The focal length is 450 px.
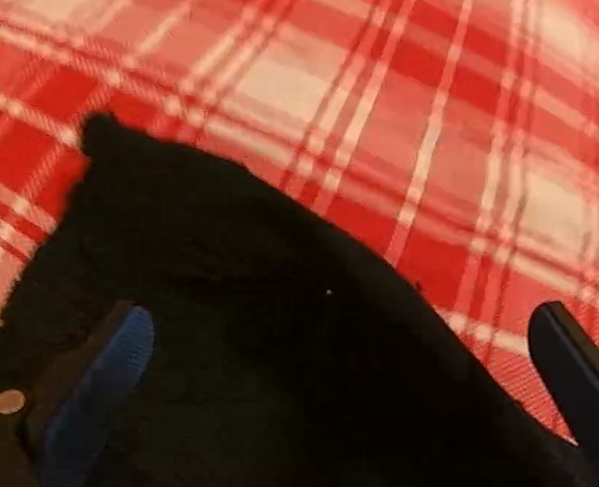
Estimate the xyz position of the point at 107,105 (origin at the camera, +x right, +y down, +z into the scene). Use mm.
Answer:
(-99, -67, 208)

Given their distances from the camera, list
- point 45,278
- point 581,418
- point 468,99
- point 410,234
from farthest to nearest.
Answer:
point 468,99, point 410,234, point 45,278, point 581,418

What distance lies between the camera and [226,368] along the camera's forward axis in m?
0.178

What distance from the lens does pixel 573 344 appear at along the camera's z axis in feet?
0.277

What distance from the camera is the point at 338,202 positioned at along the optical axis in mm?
211

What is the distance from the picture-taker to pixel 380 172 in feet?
0.725

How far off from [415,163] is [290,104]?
0.237ft

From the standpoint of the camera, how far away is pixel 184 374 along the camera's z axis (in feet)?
0.569

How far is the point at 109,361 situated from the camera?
94 millimetres

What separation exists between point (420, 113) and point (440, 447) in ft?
0.569

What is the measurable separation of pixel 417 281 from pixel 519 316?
5.8 centimetres

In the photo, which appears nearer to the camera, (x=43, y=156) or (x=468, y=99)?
(x=43, y=156)

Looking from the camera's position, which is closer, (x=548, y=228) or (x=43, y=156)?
(x=43, y=156)

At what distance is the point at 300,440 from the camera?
0.171 metres

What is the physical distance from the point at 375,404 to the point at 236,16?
222 millimetres

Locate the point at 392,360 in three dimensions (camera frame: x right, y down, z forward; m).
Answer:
(0.037, 0.048, 0.177)

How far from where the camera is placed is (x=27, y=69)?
0.207 m

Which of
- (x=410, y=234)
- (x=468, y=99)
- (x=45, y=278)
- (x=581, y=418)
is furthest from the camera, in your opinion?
(x=468, y=99)

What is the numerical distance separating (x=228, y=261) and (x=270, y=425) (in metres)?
0.070

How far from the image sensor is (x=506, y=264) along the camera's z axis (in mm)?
213

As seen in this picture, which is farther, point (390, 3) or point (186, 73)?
point (390, 3)

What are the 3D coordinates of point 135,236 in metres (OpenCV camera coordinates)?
(-0.071, -0.001, 0.186)

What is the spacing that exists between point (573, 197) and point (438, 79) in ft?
0.363
